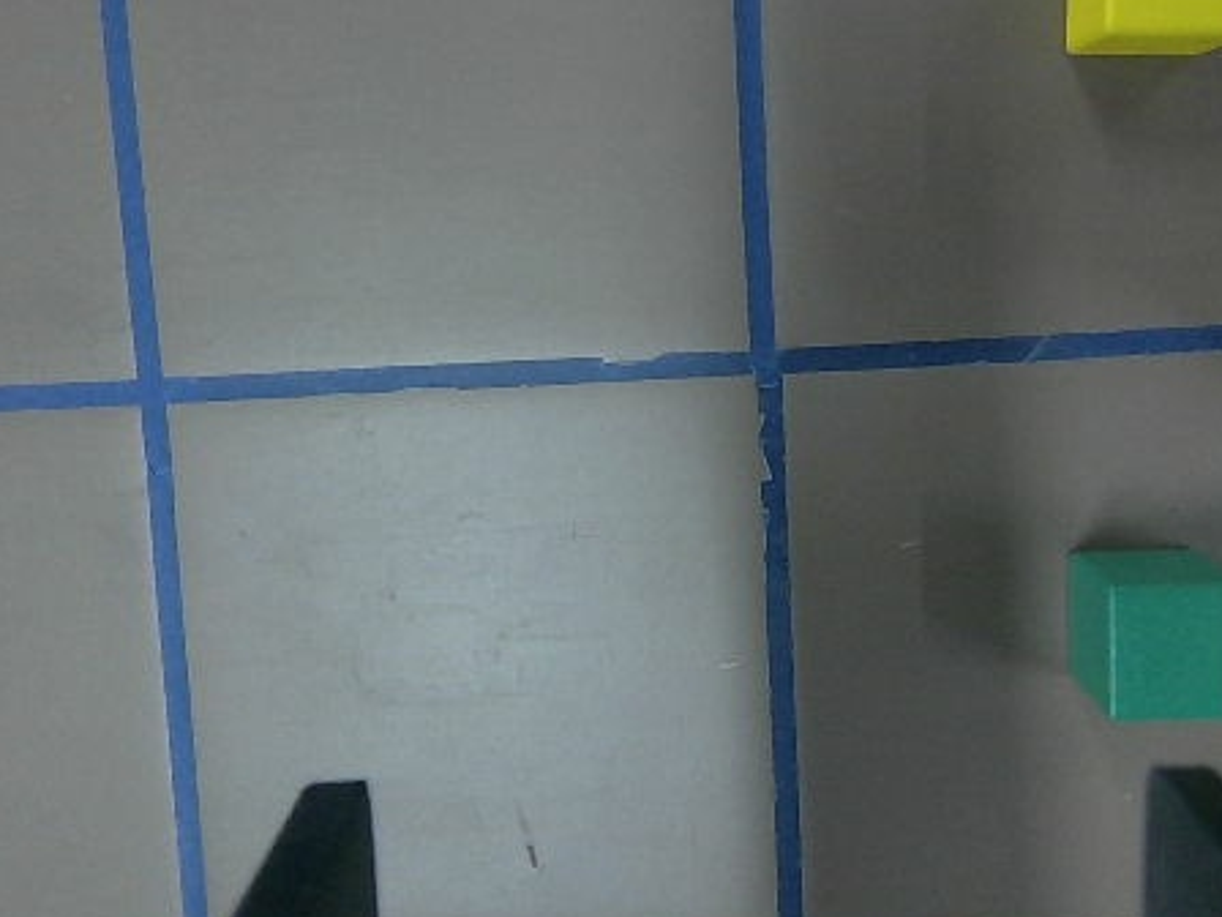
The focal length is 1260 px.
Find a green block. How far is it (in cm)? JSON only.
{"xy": [1155, 615], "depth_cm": 44.0}
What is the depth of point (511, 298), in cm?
48.5
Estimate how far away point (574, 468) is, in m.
0.491
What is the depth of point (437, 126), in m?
0.480
